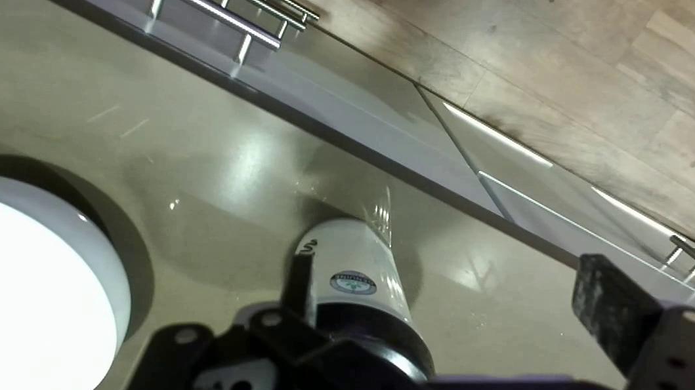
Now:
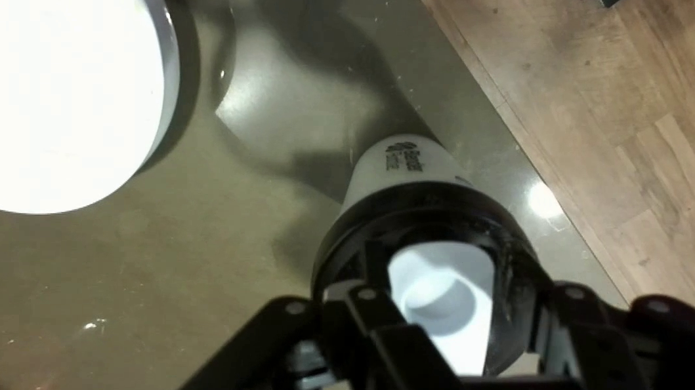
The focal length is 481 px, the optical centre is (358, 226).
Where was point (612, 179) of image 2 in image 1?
[626, 97]
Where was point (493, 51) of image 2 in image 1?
[454, 29]
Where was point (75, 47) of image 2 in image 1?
[31, 294]
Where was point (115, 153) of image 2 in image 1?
[95, 352]
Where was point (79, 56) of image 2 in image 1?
[37, 299]
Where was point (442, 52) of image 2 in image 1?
[323, 155]
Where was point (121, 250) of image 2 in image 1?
out of view
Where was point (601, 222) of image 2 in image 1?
[633, 142]
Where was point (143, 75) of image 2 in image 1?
[86, 293]
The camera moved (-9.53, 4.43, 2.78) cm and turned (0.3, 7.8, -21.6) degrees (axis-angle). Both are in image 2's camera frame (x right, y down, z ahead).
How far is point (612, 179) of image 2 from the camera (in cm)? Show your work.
Match in image 1: (626, 97)
Lens distortion: small
With the camera's turn undone = (626, 97) rotated by (-0.3, -7.8, 21.6) degrees = (572, 197)
Parallax in x = 572 - 612 = -40 px
Pixels from centre = 572 - 358 = 214 px
Depth = (focal length * move right - pixels from centre * move ahead) / parallax = (481 * (-9.53) - 214 * 2.78) / (-40) = (-4583.93 - 594.92) / (-40) = -5178.85 / (-40) = 129.5 cm
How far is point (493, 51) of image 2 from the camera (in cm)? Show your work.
Match in image 1: (454, 29)
Lens distortion: small
With the camera's turn undone = (454, 29) rotated by (-0.3, -7.8, 21.6) degrees = (452, 73)
Parallax in x = 452 - 493 = -41 px
Pixels from centre = 452 - 358 = 94 px
Depth = (focal length * move right - pixels from centre * move ahead) / parallax = (481 * (-9.53) - 94 * 2.78) / (-41) = (-4583.93 - 261.32) / (-41) = -4845.25 / (-41) = 118.2 cm
